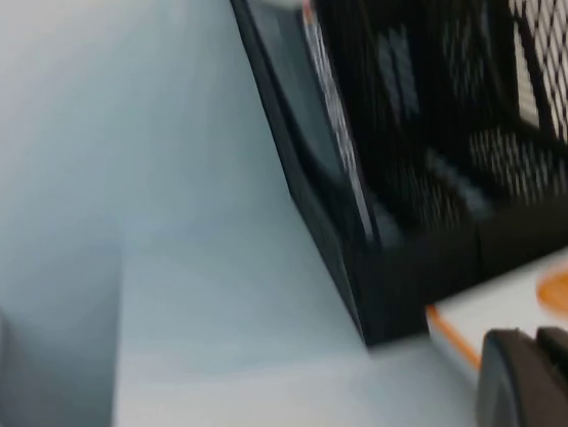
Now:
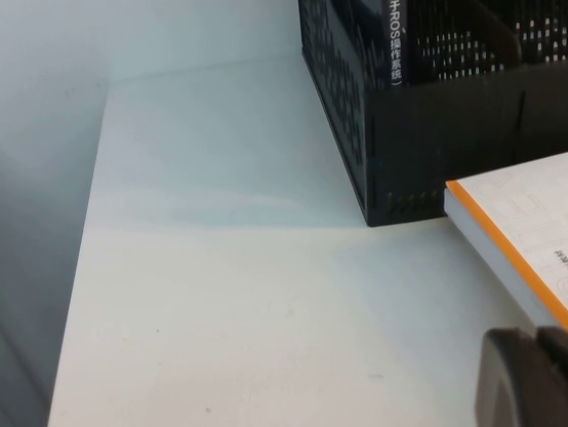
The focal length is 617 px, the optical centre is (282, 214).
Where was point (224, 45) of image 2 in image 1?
[220, 201]
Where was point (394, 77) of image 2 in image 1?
[368, 234]
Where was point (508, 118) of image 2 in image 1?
[471, 255]
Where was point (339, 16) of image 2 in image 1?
[313, 187]
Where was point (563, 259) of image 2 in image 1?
hidden
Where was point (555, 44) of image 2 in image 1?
[508, 160]
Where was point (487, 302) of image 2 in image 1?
hidden
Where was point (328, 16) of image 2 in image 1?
[304, 182]
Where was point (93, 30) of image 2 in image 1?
[105, 211]
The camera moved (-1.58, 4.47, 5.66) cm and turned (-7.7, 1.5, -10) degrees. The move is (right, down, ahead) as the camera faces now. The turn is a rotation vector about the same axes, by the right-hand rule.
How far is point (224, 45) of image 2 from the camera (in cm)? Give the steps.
In image 1: (220, 201)
Lens distortion: small
Without the rotation = (220, 201) rotated by (7.7, -1.5, 10) degrees = (213, 105)
Shift in y = 105 - 45 = 60 px
Pixels from centre = 105 - 214 = -109 px
Depth = (focal length · move down - pixels from centre · move ahead) / shift = (617 · 4.47 - (-109) · 5.66) / 60 = (2757.99 - (-616.94)) / 60 = 3374.93 / 60 = 56.2 cm
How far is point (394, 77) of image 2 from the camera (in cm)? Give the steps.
In image 1: (368, 234)
Lens distortion: small
Without the rotation = (368, 234) rotated by (7.7, -1.5, 10) degrees = (354, 165)
Shift in y = 165 - 77 = 88 px
Pixels from centre = 165 - 214 = -49 px
Depth = (focal length · move down - pixels from centre · move ahead) / shift = (617 · 4.47 - (-49) · 5.66) / 88 = (2757.99 - (-277.34)) / 88 = 3035.33 / 88 = 34.5 cm
